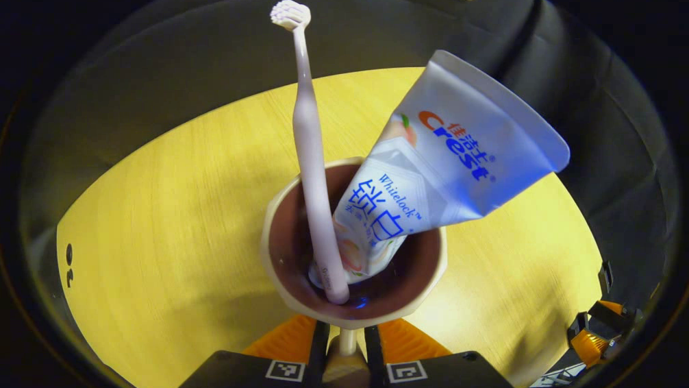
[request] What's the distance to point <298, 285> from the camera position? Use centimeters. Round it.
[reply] 9 cm
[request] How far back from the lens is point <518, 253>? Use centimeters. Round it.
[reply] 19 cm
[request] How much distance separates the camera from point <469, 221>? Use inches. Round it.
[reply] 8 in
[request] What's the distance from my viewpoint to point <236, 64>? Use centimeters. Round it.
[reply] 22 cm
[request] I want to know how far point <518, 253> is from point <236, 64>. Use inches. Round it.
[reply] 17 in
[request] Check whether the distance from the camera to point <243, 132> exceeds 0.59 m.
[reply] No
